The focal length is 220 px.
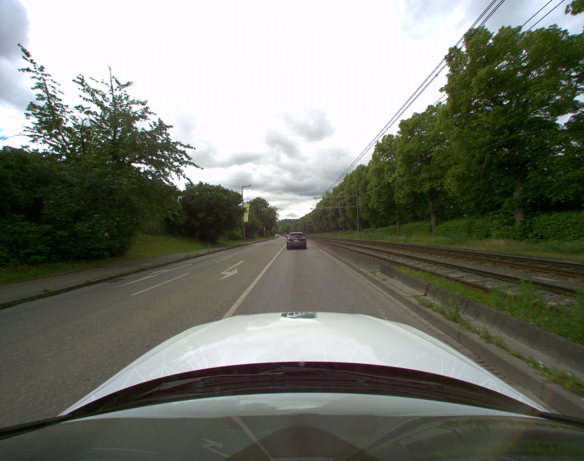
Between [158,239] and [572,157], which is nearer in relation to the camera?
[572,157]

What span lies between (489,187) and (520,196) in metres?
2.28

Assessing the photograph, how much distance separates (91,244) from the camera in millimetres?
10918

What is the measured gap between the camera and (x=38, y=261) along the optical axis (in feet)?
31.2

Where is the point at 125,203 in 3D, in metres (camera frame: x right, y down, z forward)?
(-10.61, -1.60, 13.57)

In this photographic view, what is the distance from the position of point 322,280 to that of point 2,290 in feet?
32.1

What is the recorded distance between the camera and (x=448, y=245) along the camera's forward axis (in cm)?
1496

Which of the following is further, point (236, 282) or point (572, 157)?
point (572, 157)

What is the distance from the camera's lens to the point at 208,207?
26.3 meters

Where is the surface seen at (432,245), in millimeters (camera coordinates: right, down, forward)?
(10010, 1195, 16094)

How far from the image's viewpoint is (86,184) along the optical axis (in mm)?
10173

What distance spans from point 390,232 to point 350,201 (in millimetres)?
15073

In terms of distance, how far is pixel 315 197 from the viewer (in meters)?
40.0

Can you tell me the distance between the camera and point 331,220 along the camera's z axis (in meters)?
68.9

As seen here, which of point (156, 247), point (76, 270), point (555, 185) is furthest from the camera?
point (156, 247)

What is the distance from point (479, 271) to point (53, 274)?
1583cm

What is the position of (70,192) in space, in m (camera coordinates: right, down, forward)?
(-12.14, -1.94, 11.77)

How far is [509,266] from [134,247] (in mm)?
19144

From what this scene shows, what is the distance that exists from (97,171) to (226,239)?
26964 millimetres

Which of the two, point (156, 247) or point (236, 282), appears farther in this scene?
point (156, 247)

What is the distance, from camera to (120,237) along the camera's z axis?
12660 mm

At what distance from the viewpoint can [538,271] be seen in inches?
275

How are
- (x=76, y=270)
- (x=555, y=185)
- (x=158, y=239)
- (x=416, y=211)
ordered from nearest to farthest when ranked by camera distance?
1. (x=76, y=270)
2. (x=555, y=185)
3. (x=158, y=239)
4. (x=416, y=211)
